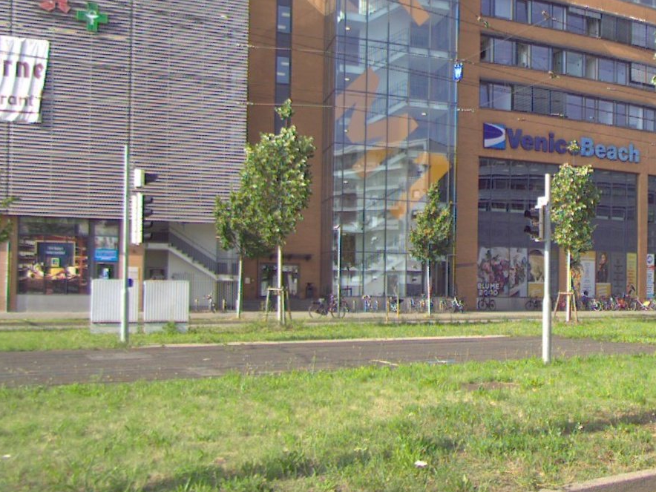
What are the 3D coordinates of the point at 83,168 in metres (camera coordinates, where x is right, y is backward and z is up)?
(-11.99, -39.95, 3.68)

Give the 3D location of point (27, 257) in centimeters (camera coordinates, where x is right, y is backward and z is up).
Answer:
(-1464, -3987, -58)

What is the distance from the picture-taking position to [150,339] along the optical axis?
18.6 m

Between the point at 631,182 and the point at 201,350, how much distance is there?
47.5 m

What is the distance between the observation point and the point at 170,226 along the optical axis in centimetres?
4268

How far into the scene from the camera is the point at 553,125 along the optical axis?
52.3 metres

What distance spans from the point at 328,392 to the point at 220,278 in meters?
35.6

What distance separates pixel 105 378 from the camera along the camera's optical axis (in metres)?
11.7

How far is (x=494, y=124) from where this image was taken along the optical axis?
5086cm

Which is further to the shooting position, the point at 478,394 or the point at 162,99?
the point at 162,99

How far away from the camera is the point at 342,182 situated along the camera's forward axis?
48561 mm

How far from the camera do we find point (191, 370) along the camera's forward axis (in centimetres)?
1273

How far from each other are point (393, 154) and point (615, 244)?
67.1 ft

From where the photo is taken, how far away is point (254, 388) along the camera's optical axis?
9.84 metres

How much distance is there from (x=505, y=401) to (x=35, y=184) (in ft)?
117

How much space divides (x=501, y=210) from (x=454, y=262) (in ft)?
23.2

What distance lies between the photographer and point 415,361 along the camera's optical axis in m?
12.5

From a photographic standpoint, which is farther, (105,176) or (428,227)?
(105,176)

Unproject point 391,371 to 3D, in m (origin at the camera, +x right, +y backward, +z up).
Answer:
(1.00, -11.32, -1.88)

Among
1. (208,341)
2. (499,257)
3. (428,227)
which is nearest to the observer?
(208,341)

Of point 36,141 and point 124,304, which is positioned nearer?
point 124,304

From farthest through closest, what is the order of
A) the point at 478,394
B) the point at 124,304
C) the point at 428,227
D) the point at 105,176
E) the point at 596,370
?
1. the point at 105,176
2. the point at 428,227
3. the point at 124,304
4. the point at 596,370
5. the point at 478,394

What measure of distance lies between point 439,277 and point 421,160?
760cm
